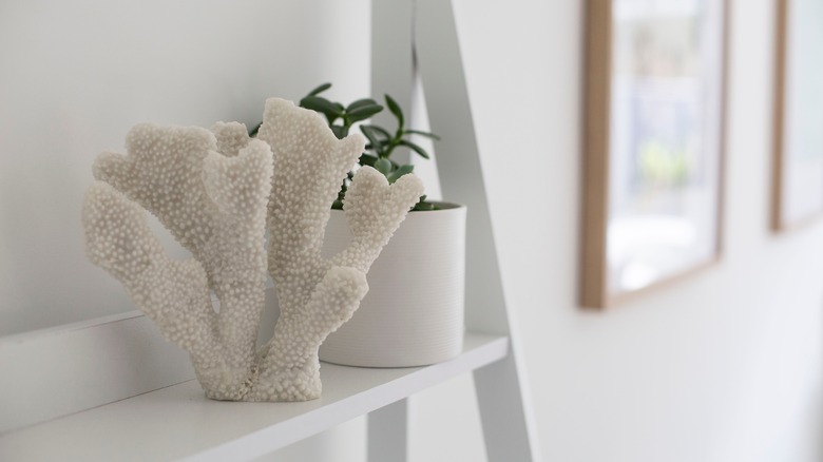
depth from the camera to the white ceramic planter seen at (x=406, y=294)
~107.4 cm
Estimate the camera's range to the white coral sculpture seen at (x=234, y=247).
~94.5 cm
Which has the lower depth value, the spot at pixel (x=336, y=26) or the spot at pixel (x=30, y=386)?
the spot at pixel (x=30, y=386)
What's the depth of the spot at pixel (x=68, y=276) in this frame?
~101.9 cm
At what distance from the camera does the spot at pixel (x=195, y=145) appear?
~93.1 cm
